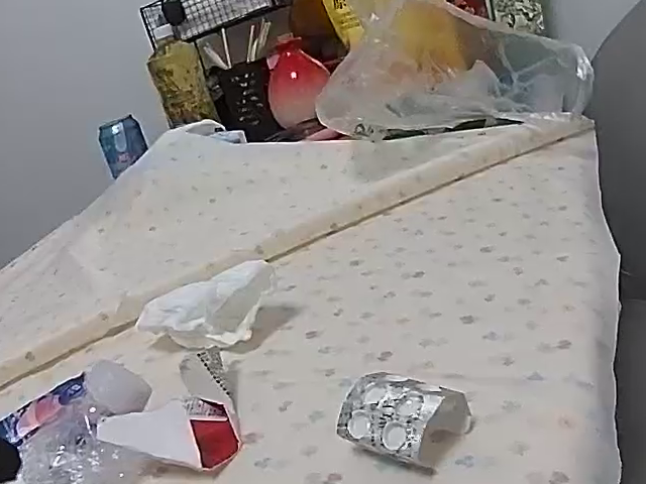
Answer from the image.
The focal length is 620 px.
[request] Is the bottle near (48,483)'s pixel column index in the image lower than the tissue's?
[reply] yes
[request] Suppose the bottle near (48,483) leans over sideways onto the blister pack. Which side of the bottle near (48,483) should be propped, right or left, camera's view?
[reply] right
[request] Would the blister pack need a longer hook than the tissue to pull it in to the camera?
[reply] no
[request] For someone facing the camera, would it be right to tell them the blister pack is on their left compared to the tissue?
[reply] yes
